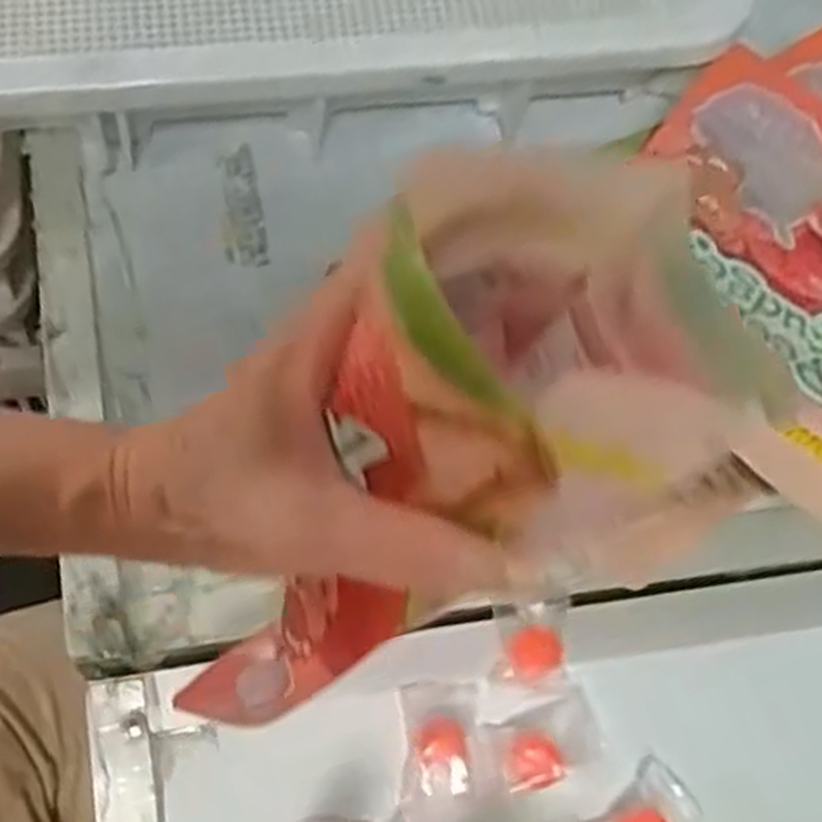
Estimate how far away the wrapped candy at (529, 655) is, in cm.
41.3
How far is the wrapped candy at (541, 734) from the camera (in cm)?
40.1
